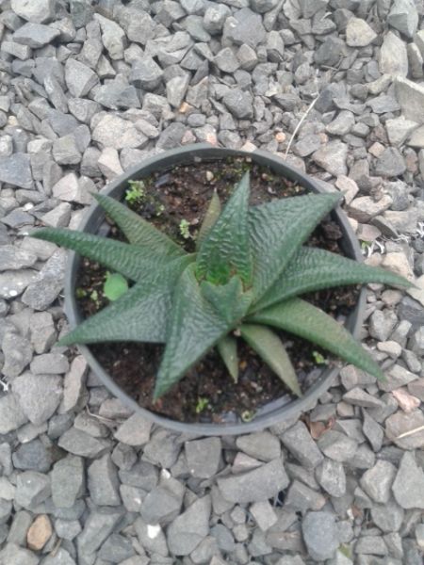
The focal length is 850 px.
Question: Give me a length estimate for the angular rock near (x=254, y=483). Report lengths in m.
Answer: 0.029

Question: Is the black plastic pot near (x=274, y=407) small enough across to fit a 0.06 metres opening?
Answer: No

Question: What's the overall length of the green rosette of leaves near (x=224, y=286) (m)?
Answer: 0.143

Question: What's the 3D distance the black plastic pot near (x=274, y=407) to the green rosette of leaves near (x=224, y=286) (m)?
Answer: 0.065

